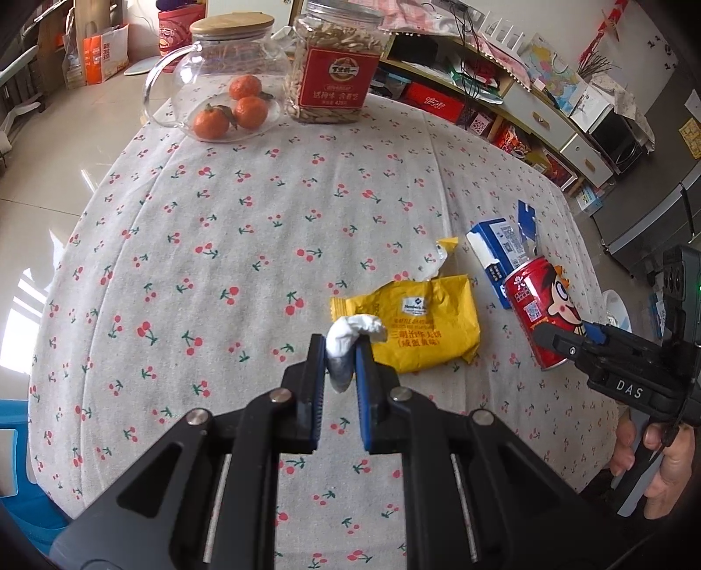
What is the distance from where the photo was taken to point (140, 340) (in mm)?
145

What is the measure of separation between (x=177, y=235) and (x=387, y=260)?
0.173m

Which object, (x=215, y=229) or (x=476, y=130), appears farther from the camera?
(x=476, y=130)

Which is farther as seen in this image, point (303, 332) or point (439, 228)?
point (439, 228)

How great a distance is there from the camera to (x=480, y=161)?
13.74 inches

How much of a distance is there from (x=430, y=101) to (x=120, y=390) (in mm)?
1360

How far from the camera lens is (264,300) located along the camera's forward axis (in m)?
0.182

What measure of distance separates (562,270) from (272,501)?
39.9 cm

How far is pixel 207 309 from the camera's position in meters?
0.169

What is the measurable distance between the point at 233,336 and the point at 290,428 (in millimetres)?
111

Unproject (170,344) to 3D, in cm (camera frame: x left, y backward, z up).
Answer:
(11.3, -15.1, -4.6)

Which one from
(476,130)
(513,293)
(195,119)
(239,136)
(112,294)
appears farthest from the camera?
(476,130)

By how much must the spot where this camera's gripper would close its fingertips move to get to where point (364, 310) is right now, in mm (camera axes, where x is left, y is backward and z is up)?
(-17, -49, 11)

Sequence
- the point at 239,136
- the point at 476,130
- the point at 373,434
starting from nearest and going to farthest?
the point at 373,434
the point at 239,136
the point at 476,130

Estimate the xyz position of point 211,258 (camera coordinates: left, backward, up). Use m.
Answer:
(0.095, -0.184, 0.013)

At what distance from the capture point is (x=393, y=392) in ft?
0.256

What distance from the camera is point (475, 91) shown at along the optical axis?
83.0 centimetres

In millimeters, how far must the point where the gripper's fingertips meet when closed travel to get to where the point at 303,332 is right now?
54

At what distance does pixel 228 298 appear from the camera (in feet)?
0.577

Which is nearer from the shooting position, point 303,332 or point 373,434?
point 373,434

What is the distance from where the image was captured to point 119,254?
165 mm

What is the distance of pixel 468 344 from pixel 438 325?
28 millimetres

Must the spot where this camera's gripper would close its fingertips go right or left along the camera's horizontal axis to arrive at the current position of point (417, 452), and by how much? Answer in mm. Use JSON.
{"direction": "right", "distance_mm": 20}

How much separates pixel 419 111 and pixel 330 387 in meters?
0.408

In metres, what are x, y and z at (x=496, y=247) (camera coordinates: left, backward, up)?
(-0.158, -0.238, 0.028)

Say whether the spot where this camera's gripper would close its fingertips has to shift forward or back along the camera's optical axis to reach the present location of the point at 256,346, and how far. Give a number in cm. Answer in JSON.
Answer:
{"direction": "forward", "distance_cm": 3.7}

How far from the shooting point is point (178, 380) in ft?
0.468
